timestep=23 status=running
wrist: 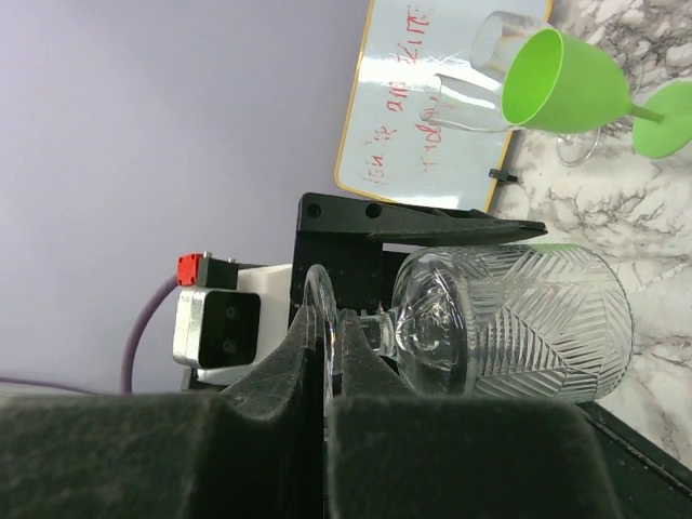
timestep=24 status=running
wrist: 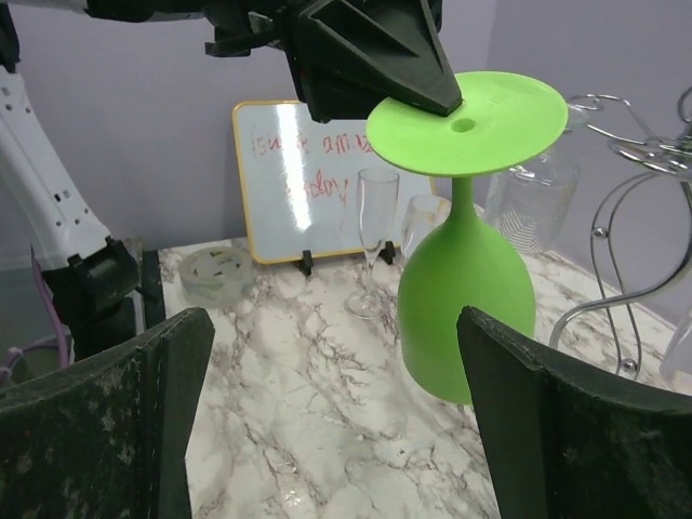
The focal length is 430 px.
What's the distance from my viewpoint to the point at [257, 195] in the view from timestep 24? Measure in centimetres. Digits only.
70.8
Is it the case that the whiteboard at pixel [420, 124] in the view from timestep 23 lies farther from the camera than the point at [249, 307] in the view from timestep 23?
yes
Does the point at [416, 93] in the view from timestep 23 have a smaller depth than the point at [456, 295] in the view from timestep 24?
no
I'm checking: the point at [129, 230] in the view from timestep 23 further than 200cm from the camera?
no
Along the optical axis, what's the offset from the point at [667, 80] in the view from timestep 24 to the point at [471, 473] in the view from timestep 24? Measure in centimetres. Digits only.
-17.4
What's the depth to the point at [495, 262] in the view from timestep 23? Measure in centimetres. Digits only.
16.8
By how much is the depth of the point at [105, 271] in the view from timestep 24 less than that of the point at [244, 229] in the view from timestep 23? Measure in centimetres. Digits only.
33.8
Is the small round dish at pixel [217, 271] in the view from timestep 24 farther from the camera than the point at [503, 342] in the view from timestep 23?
yes
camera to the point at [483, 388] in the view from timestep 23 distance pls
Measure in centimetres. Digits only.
15.3
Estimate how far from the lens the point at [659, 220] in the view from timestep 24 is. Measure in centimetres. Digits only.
65.2
